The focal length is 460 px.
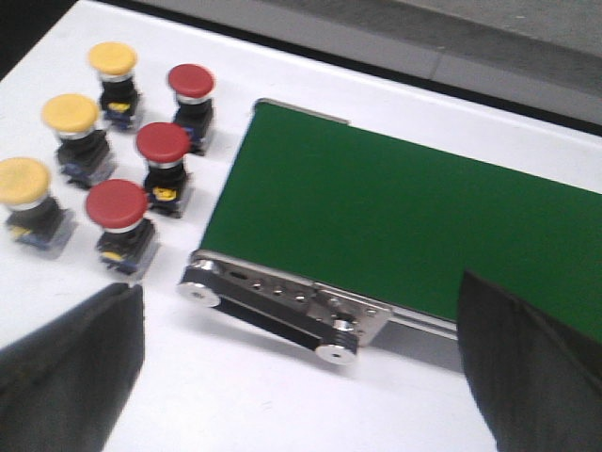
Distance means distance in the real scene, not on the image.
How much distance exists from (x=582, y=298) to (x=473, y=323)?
10.55 inches

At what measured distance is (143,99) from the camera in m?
0.428

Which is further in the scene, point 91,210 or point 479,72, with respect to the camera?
point 479,72

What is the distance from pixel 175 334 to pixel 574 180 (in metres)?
0.418

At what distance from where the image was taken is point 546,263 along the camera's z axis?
0.328 metres

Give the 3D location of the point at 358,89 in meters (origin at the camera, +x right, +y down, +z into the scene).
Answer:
(0.063, -0.128, 0.513)

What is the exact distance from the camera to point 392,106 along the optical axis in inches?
19.85

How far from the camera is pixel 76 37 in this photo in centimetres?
49.0

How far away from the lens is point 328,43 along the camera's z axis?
1.707 ft

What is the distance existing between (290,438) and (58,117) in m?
0.269

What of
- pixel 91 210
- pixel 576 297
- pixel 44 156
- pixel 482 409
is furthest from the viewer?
pixel 44 156

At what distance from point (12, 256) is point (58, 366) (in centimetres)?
32.4

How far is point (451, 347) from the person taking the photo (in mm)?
353

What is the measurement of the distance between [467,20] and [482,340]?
43.5cm

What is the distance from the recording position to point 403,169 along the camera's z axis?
1.178 ft

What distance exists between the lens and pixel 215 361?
0.319m

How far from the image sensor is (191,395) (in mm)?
304

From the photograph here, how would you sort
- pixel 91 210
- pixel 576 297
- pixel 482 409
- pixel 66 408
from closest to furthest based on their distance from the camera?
pixel 66 408, pixel 482 409, pixel 91 210, pixel 576 297

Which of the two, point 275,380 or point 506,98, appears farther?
point 506,98

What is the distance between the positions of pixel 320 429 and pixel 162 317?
0.133 metres

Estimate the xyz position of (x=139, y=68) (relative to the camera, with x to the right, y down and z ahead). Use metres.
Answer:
(-0.167, -0.140, 0.477)

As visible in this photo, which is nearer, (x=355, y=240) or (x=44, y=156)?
(x=355, y=240)

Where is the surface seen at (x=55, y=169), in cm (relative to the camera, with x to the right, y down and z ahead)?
(-20.7, -3.0, 38.9)
